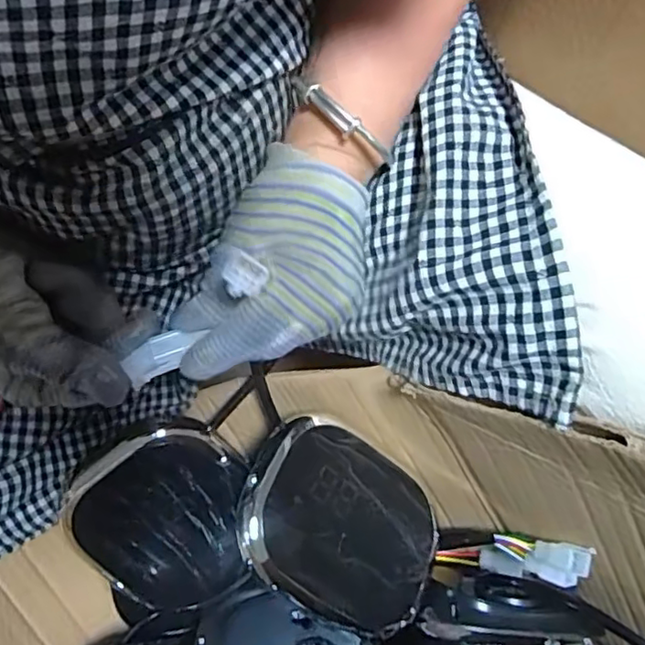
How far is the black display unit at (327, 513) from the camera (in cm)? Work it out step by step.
Edge pixels: (251, 469), (426, 584)
Real size ≈ 13.9 cm
Size in the image = √((426 - 251)² + (584 - 469)²) = 209 px
Focal length ≈ 620 px
Depth = focal length · real size / size in the image = 620 · 13.9 / 209 = 41.2 cm
